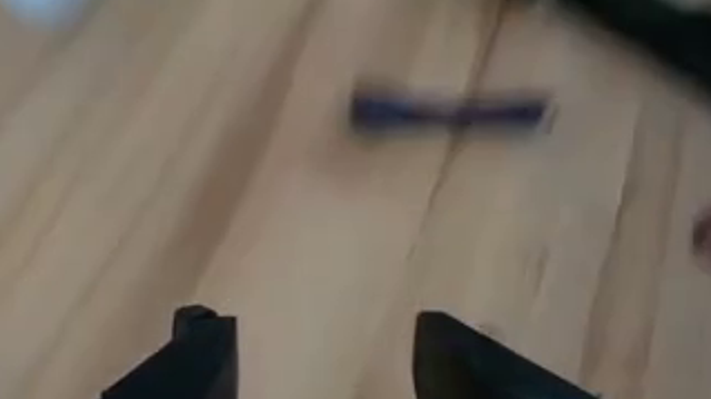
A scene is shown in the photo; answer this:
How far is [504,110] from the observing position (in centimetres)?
55.5

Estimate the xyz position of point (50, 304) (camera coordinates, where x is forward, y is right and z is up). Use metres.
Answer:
(0.371, -0.165, -0.056)

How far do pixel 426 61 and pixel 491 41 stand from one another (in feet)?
0.225

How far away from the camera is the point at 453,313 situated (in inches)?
18.61

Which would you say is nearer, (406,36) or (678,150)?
(406,36)

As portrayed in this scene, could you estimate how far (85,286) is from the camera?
1.254 ft

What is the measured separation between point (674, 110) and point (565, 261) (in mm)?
206

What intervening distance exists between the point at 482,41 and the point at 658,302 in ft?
0.773

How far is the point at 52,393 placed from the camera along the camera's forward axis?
0.353 metres

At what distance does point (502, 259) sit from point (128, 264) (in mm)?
252

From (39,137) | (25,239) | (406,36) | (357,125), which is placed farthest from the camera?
(406,36)

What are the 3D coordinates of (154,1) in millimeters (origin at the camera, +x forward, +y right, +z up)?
(479, -136, 134)

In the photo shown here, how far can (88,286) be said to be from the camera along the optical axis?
383mm

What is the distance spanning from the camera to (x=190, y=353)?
85 millimetres

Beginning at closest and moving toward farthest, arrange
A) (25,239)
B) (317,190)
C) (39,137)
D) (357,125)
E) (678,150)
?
(25,239)
(39,137)
(317,190)
(357,125)
(678,150)

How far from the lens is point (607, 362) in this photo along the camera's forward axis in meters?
0.507

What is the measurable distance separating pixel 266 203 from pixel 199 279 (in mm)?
68

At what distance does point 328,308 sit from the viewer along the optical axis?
437mm

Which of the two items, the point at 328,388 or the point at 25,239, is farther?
the point at 328,388

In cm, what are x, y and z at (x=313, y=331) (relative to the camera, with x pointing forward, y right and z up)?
(42.8, -2.6, -7.8)

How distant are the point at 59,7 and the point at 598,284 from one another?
0.410 metres

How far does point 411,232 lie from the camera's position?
19.11 inches

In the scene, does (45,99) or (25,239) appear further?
(45,99)
